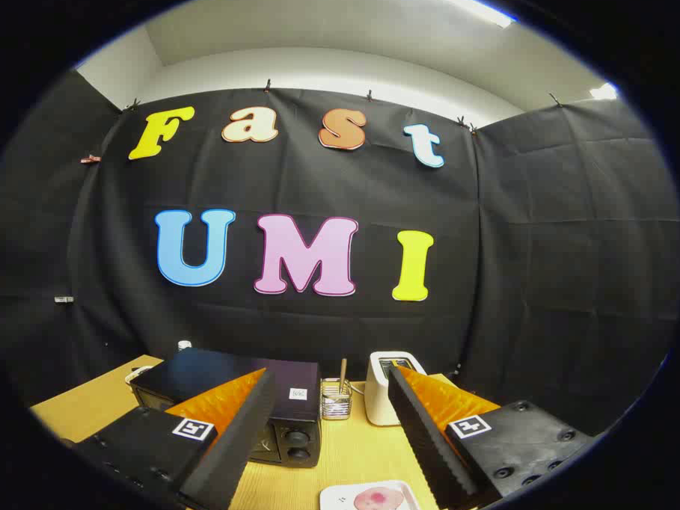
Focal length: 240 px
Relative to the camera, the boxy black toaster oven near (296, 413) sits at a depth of eleven inches.
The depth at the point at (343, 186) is thirty-six inches.
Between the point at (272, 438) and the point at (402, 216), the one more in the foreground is the point at (272, 438).
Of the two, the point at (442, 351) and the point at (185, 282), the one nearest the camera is the point at (185, 282).
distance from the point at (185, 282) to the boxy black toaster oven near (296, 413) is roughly twenty-eight inches
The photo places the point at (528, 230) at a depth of thirty-one inches.
